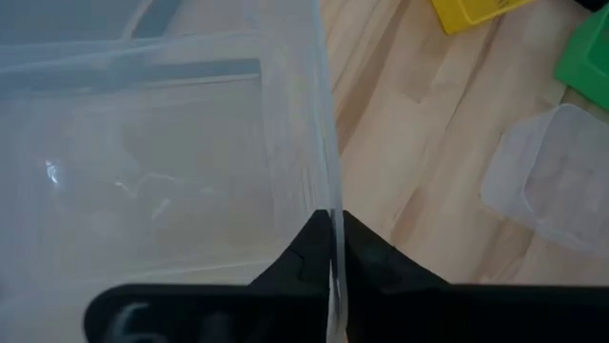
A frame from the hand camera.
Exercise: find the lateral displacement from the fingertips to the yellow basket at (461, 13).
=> 0.183 meters to the right
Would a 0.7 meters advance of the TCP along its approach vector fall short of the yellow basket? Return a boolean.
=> false
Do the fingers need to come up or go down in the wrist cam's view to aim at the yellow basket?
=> up
